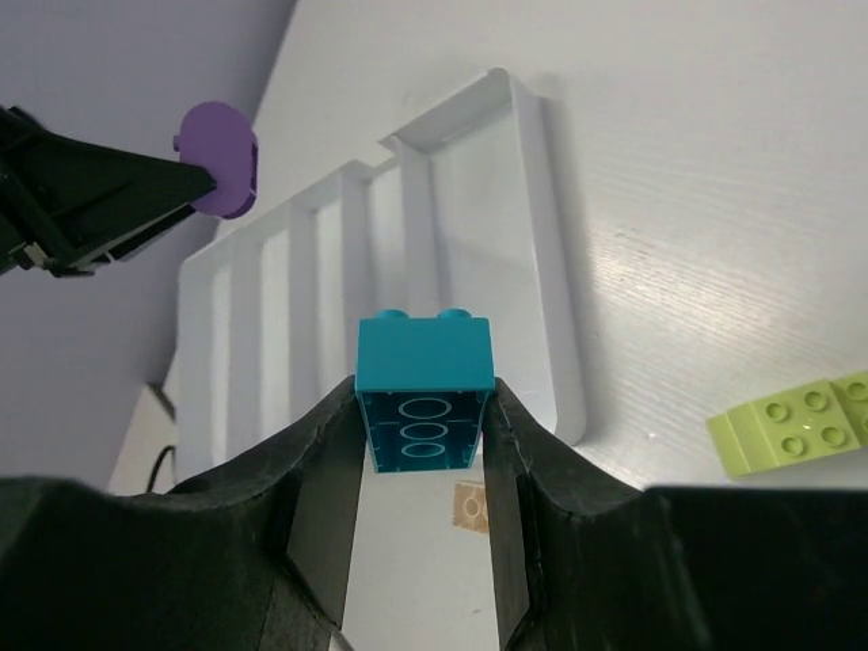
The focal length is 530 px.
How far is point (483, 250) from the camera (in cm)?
40.9
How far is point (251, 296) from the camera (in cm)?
59.9
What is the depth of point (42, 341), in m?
0.657
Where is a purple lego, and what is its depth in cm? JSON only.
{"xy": [214, 141], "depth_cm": 29.2}
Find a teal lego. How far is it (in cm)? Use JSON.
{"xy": [423, 369], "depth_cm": 12.6}
